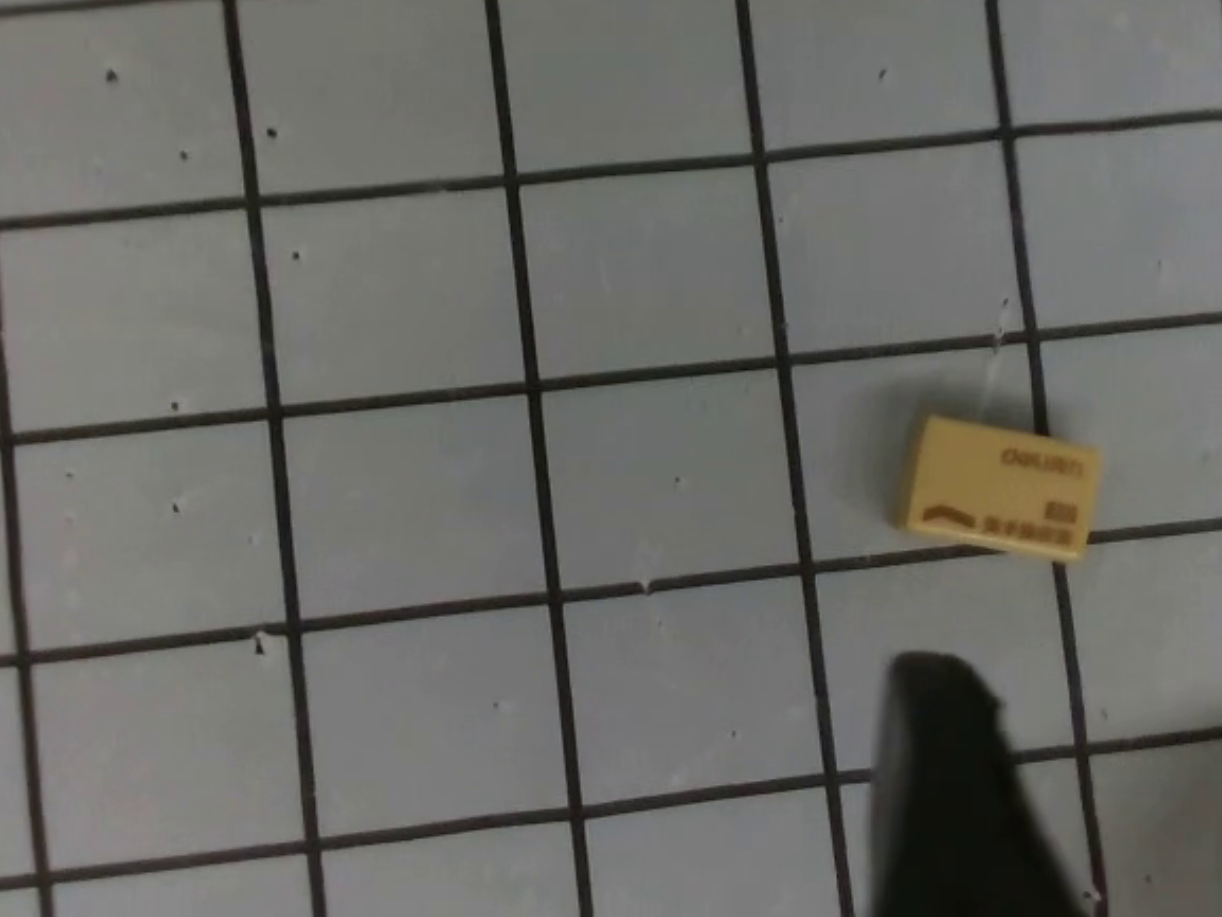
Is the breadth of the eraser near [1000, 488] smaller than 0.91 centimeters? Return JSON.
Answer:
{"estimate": false}
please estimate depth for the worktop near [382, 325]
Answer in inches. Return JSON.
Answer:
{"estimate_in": 9.4}
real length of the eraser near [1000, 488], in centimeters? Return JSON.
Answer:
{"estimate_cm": 3.4}
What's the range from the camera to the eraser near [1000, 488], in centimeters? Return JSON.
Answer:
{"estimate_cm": 23.0}
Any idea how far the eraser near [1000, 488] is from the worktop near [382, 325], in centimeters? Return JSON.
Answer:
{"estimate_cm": 11.7}
